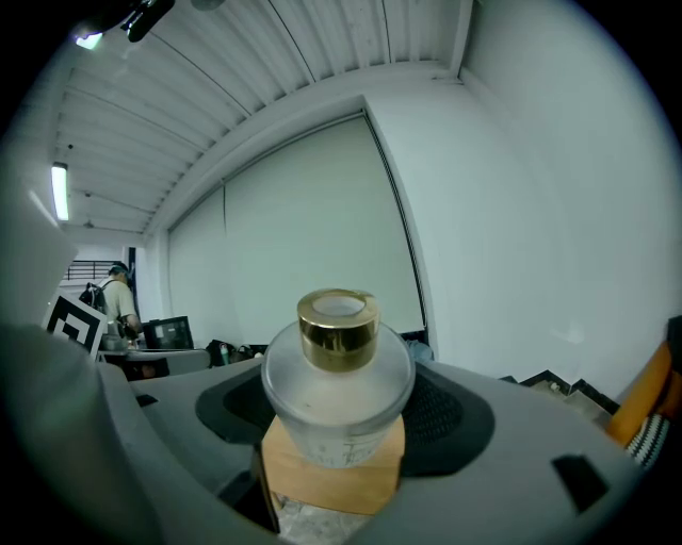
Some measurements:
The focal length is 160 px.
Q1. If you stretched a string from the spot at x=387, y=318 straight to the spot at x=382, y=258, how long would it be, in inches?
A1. Approx. 17.5 in

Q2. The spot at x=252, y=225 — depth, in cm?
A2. Approx. 146.9 cm

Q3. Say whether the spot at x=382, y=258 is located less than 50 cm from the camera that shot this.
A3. No

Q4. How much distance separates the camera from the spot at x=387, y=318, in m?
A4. Approx. 1.126 m

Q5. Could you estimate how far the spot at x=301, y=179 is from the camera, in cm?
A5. Approx. 133.3 cm

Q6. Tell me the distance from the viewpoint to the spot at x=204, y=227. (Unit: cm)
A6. Approx. 171.8 cm

